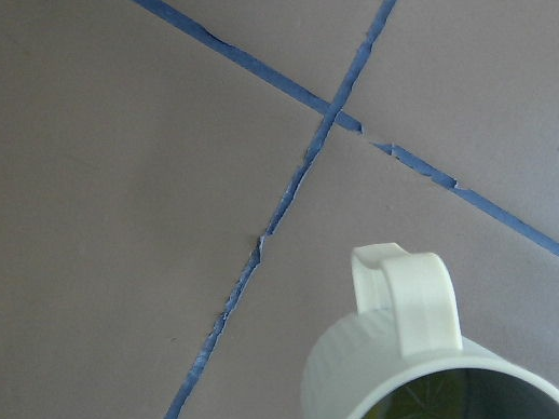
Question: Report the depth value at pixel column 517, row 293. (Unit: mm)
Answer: 452

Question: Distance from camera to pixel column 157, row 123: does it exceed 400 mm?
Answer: no

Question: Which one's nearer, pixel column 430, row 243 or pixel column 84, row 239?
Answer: pixel column 84, row 239

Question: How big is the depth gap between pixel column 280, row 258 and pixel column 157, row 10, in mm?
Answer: 53

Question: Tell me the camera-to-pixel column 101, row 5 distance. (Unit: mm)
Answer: 325

